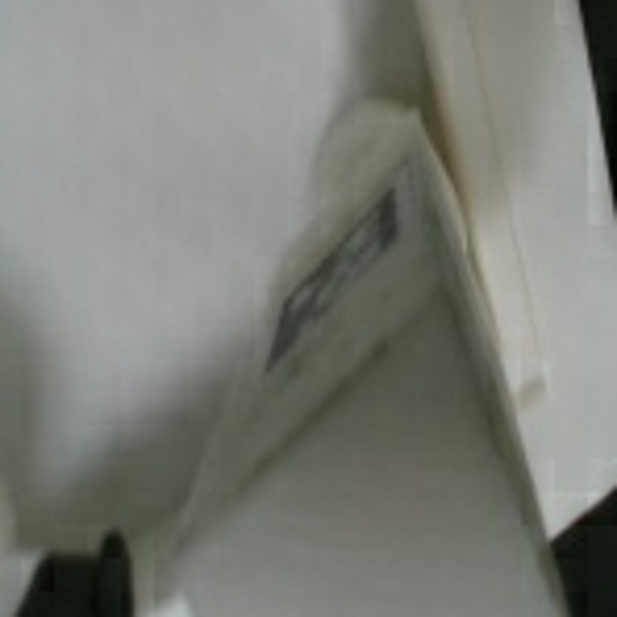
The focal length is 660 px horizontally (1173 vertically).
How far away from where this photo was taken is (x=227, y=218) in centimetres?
15.8

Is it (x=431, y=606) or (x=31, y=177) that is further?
(x=31, y=177)

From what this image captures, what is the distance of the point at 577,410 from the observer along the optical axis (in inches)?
5.57

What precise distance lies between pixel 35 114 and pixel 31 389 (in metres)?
0.038

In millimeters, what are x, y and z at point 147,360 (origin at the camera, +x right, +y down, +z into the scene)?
(-39, 7, 164)

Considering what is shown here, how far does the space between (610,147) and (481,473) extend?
11.8 cm

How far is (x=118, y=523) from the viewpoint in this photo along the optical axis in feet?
0.562

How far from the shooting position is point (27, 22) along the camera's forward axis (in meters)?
0.149

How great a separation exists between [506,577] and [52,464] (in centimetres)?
13.3

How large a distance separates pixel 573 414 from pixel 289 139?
7.3 centimetres

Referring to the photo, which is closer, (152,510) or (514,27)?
(514,27)

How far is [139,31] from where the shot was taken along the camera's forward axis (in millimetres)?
149

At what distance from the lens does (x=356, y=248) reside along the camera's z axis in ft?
0.295

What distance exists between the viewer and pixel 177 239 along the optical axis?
15.8cm

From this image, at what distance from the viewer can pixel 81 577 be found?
0.266 ft

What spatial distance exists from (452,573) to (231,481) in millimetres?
21

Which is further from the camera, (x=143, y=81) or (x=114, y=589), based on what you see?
(x=143, y=81)

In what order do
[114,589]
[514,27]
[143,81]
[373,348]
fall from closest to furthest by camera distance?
1. [373,348]
2. [114,589]
3. [514,27]
4. [143,81]

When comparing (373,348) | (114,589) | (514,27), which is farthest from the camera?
(514,27)

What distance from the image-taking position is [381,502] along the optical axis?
2.38 inches

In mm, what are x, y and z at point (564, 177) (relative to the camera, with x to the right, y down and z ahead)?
(53, -15, 131)

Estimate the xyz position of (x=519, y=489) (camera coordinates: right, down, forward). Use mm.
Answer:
(20, 10, 63)
